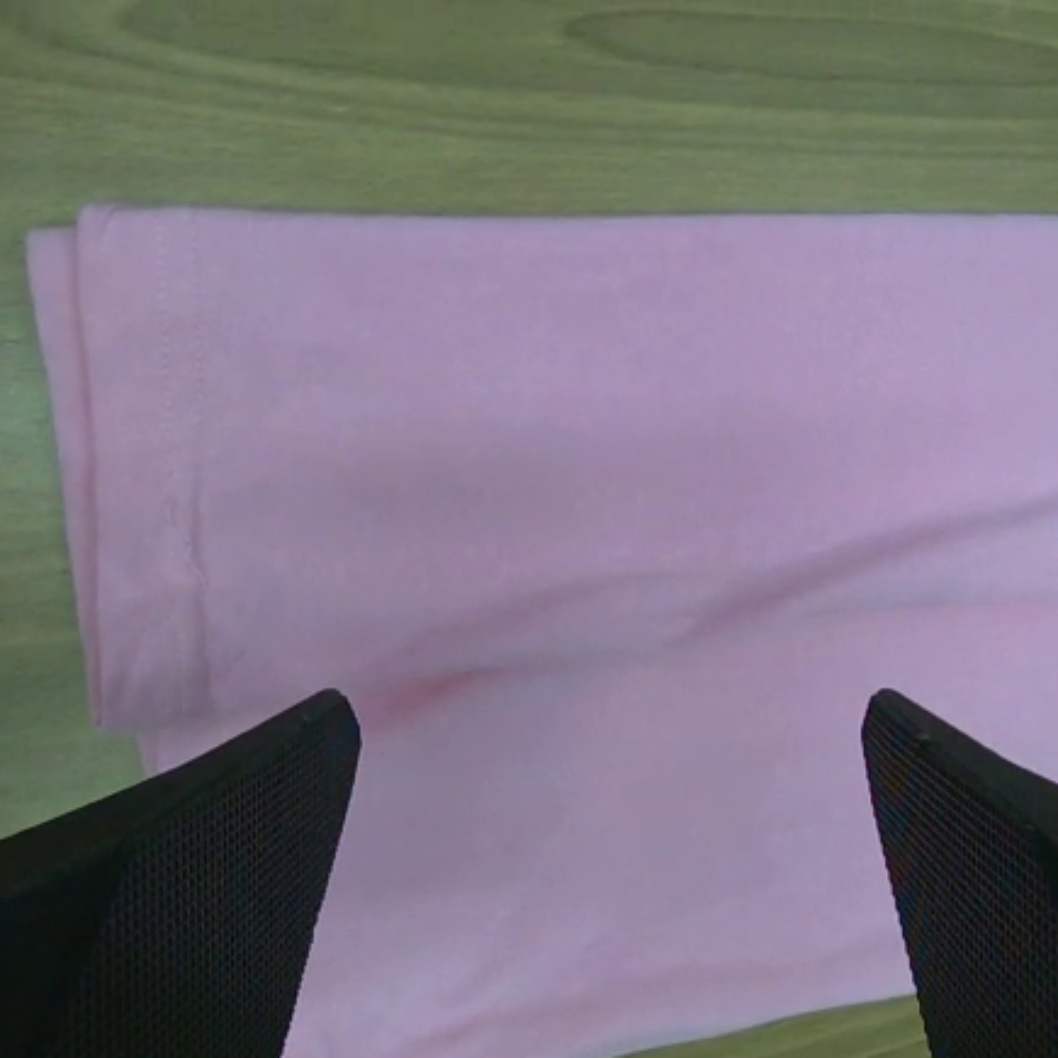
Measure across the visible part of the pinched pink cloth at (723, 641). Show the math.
True span ≈ 21.7 cm
Opposite edges: (723, 220), (723, 1030)
Span in the image = 1030 - 220 = 810 px
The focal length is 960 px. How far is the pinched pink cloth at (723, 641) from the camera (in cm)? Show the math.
Distance from the camera = focal length * true span / span in the image = 960 * 21.7 / 810 = 25.7 cm
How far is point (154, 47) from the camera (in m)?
0.201
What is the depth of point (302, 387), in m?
0.216
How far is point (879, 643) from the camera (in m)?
0.263
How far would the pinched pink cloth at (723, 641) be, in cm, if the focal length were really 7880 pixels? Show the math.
Distance from the camera = focal length * true span / span in the image = 7880 * 21.7 / 810 = 211.1 cm
